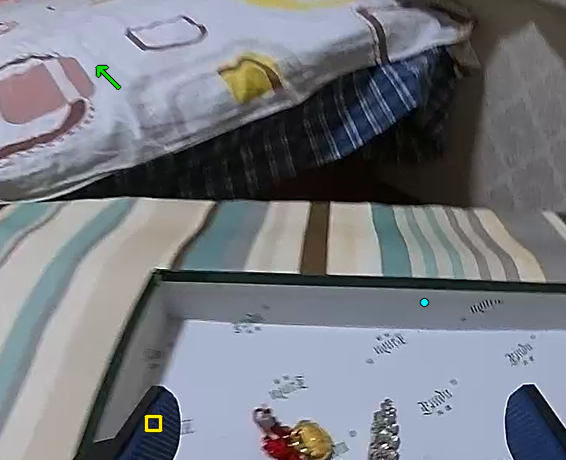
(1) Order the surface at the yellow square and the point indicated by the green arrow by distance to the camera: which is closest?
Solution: surface at the yellow square
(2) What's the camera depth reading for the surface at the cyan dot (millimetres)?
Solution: 243
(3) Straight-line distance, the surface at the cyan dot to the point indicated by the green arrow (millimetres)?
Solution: 540
